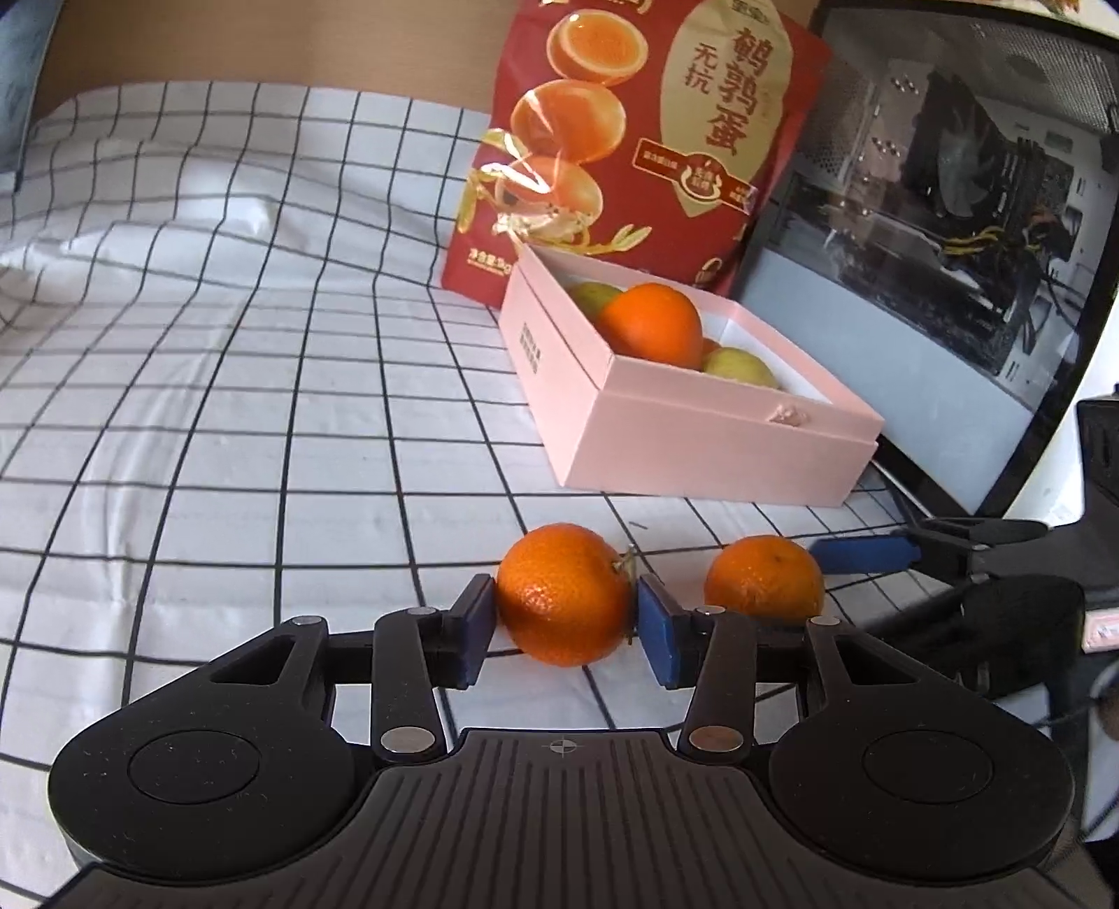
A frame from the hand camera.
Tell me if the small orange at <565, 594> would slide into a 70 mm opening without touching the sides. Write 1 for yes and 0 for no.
1
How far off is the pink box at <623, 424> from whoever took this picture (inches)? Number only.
9.0
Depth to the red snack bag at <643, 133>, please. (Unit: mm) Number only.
346
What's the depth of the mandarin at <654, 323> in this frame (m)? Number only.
0.283
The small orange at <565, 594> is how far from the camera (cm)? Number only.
12.9
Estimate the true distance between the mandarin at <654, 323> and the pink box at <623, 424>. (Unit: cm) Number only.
8.6
